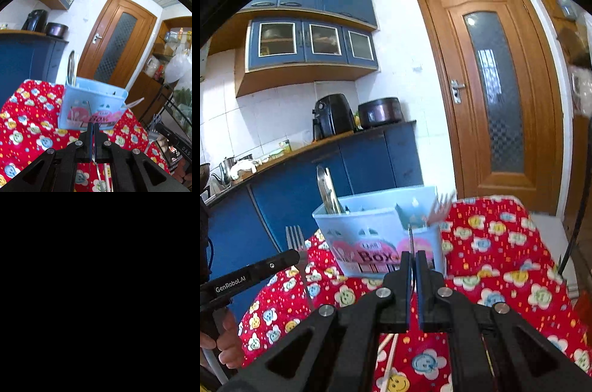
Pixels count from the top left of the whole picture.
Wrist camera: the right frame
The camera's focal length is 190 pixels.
### Estimate depth: the spoon at pixel (325, 193). I need it in cm. No need to be exact.
31 centimeters

### Let me know the depth of pixel (491, 157). I need it in cm. No need to be exact.
121 centimeters

### What's the camera's distance to pixel (421, 104)? I need it in cm. No need to be exact.
131 centimeters

### What's the as-the-crow-flies distance from pixel (279, 321) to the spoon at pixel (325, 193)? I need it in cm. No need to be exact.
25 centimeters

### Which one is less deep in the scene, pixel (452, 138) or pixel (279, 321)?
pixel (279, 321)

### Does the gap between the lens and pixel (551, 207) exceed 50 centimeters? Return a boolean.
true

